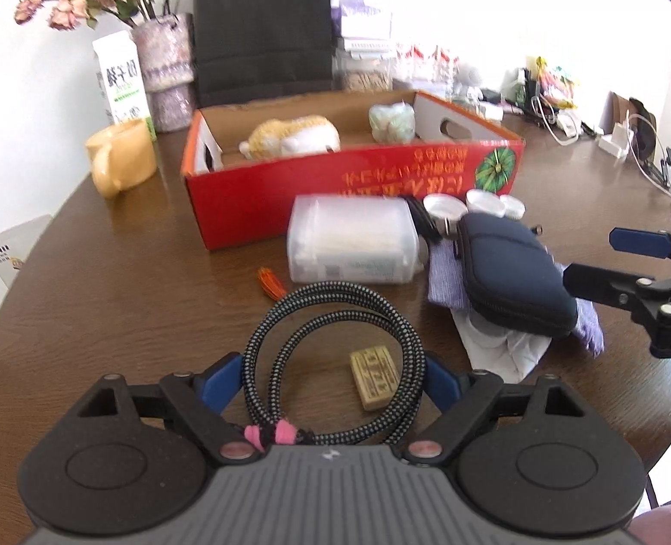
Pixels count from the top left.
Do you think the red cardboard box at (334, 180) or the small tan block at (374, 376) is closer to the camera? The small tan block
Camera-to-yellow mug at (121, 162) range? 32.6 centimeters
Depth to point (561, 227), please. 28.5 centimeters
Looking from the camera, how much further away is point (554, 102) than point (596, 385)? 52.9 centimeters
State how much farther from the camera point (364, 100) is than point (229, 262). 17.6 centimeters
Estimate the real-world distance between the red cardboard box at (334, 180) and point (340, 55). 42.3 centimeters
